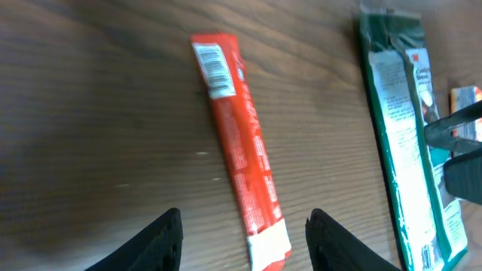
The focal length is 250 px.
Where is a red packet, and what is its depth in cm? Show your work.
Location: (216, 49)
Edges: (224, 155), (264, 145)
Apparent size = √((264 - 224)² + (155 - 145)²) = 41 px
Physical size ≈ 2.6 cm
Depth = focal length × physical size / apparent size = 250 × 2.6 / 41 = 15.9 cm
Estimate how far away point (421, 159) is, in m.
0.253
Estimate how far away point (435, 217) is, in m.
0.257
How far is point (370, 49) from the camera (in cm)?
23.2
